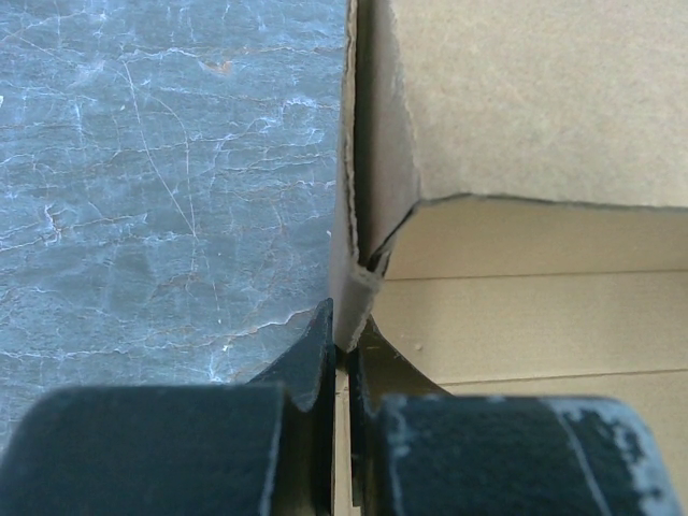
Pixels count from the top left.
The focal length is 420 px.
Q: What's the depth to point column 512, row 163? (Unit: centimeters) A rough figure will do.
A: Depth: 6 centimeters.
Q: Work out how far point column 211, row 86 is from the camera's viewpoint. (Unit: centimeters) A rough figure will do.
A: Somewhere near 27 centimeters.
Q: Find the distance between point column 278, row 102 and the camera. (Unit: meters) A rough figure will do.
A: 0.27 meters.
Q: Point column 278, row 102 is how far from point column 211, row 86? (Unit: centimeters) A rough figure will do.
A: roughly 4 centimeters
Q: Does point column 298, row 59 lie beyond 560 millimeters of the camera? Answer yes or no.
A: No.
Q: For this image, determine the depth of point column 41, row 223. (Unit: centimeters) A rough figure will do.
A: Around 22 centimeters.
